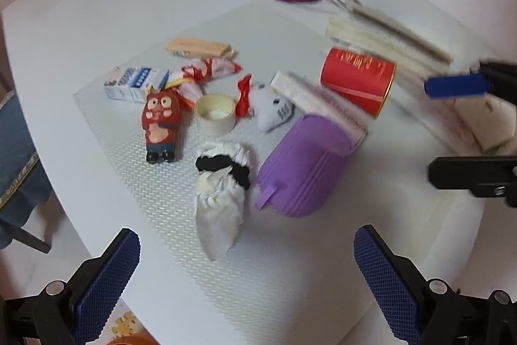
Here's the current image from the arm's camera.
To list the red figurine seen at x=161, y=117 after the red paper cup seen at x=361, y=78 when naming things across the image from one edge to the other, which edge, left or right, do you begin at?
Right

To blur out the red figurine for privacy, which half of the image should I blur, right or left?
Left

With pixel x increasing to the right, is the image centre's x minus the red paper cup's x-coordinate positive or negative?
Negative

